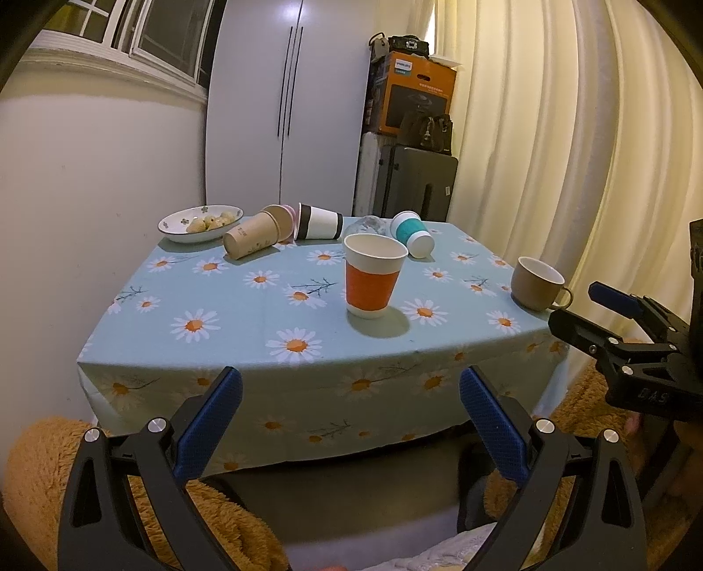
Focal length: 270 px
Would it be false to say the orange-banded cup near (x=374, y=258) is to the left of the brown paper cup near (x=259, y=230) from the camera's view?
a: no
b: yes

b

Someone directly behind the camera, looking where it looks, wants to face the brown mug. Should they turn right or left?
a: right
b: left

a

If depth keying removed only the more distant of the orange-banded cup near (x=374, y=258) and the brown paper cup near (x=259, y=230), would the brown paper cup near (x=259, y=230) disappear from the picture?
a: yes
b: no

a

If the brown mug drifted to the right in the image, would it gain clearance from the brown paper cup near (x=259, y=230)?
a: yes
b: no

a

